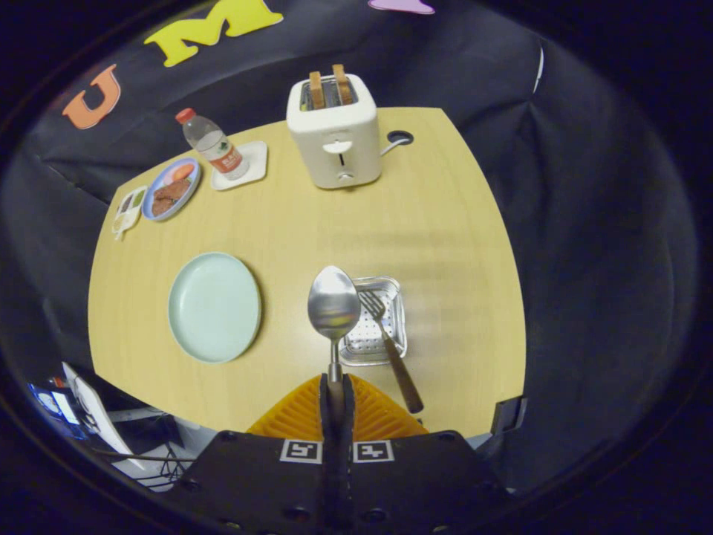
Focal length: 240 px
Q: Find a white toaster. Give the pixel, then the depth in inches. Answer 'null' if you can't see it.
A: [334, 133], 10 in
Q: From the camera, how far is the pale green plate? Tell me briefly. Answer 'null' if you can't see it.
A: It's roughly 14 in from the lens.
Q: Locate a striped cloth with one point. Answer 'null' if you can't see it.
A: null
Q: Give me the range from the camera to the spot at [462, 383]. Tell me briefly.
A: Roughly 12 in from the viewpoint.
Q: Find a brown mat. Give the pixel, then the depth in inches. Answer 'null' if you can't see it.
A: null
